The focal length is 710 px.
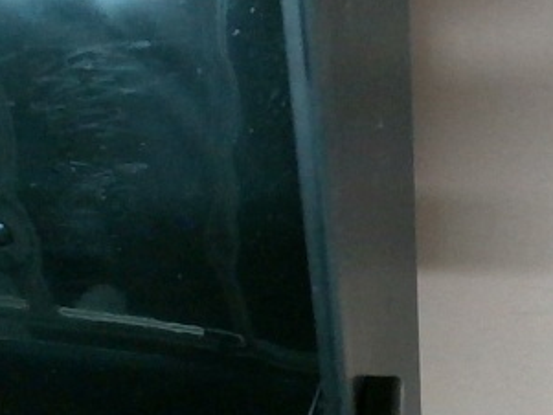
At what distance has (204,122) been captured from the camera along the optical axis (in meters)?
0.243

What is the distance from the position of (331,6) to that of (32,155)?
194 millimetres

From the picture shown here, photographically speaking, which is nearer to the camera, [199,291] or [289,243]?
[289,243]

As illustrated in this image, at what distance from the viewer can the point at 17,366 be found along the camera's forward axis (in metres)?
0.309

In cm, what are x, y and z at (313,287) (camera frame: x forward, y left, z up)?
(11.8, -0.6, -1.3)

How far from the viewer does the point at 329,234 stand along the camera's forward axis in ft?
0.367

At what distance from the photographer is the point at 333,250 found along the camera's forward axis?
0.373ft

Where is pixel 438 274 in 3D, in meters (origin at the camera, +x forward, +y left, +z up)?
(0.275, -0.063, -0.026)

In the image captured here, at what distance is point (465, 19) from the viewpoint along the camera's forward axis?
234mm

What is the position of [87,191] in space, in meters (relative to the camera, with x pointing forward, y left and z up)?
(0.275, 0.067, 0.006)

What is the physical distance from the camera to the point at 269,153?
9.40 inches

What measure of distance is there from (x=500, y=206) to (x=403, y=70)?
11.0 cm

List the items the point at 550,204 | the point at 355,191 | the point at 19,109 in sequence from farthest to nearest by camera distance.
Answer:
the point at 19,109 > the point at 550,204 > the point at 355,191

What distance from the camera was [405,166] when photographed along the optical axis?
17.0 cm

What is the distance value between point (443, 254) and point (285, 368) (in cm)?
7.3

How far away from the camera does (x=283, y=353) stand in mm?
272

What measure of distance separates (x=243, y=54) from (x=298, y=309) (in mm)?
93

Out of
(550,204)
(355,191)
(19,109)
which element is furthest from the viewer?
(19,109)

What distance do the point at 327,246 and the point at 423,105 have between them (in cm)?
15.1

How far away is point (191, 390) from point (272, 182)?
0.093 m

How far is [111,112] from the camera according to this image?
0.256m

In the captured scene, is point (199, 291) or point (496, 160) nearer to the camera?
point (496, 160)

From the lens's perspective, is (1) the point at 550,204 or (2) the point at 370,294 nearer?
(2) the point at 370,294
